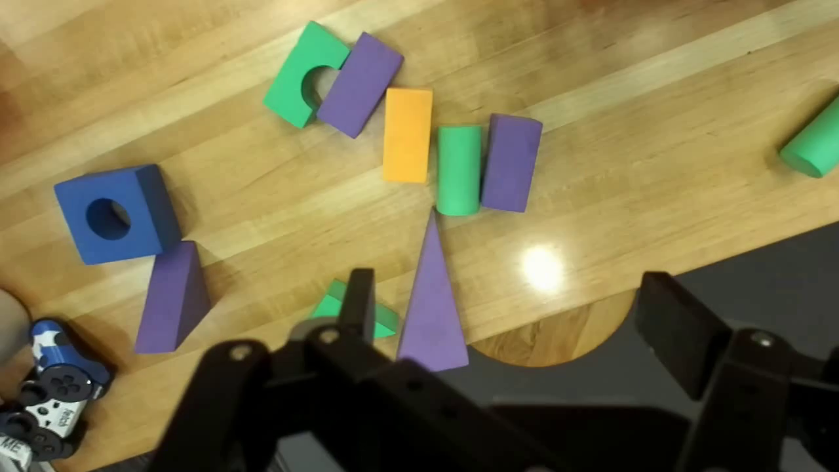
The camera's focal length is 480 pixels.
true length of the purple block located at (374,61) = 75 mm
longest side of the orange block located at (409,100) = 73 mm
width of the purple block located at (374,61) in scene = 38 mm
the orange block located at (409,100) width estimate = 36 mm
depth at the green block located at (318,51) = 376 mm
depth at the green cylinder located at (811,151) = 392 mm
